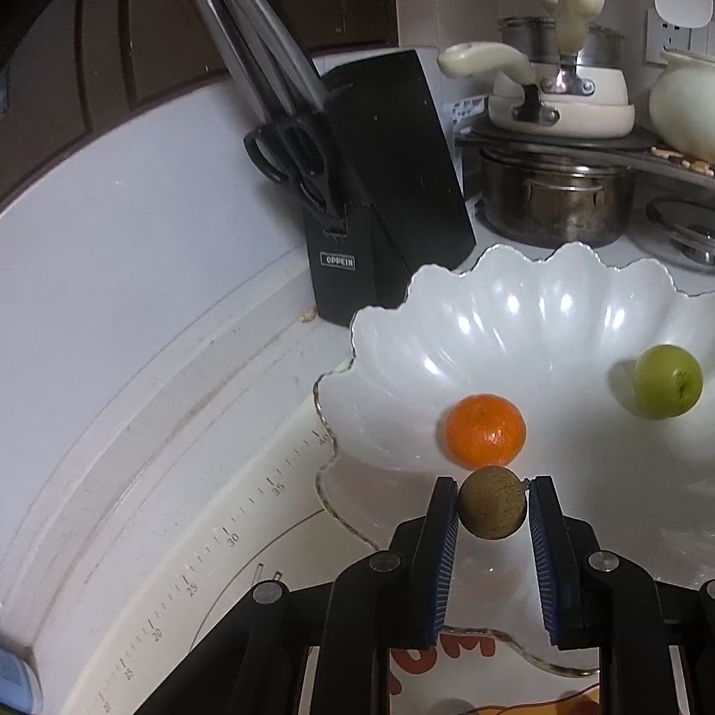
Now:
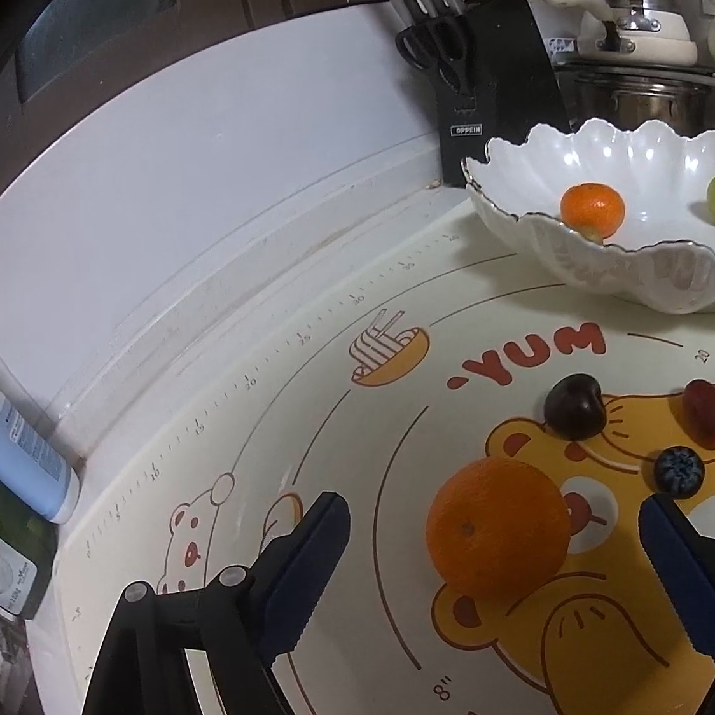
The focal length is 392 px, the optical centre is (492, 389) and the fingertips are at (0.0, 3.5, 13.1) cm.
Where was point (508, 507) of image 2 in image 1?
out of view
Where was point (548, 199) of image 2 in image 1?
[436, 386]
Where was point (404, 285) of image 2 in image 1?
[276, 526]
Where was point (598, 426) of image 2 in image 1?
out of view
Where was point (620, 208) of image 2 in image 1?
[520, 436]
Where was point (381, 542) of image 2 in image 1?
out of view
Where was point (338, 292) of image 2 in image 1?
[213, 517]
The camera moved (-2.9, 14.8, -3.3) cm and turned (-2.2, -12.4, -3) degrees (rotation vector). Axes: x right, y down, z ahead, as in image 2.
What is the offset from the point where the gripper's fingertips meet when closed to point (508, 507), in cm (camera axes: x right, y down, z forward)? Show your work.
Same point in image 1: out of view, so can't triangulate
Depth by eye ≈ 11.2 cm
Right of the camera = (x − centre x) × depth / focal length = (508 − 492) × 11.2 / 392 = 0.5 cm
Down from the camera = (y − centre y) × depth / focal length = (507 − 389) × 11.2 / 392 = 3.4 cm
Offset = (right, down, depth) − fingertips = (0.5, 3.4, 11.2) − (0.0, 3.5, 13.1) = (0.5, -0.1, -1.9) cm
Is that point where the fingertips would close? yes
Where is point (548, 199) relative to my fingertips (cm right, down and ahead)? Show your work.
Same point in image 1: (436, 386)
Lens distortion: too large to triangulate
Depth by eye ≈ 30.1 cm
Right of the camera ≈ 4.7 cm
Down from the camera ≈ -16.0 cm
Offset = (right, down, depth) − fingertips = (4.7, -16.0, 30.1) − (0.0, 3.5, 13.1) = (4.7, -19.5, 17.0) cm
Is that point where the fingertips would close? no
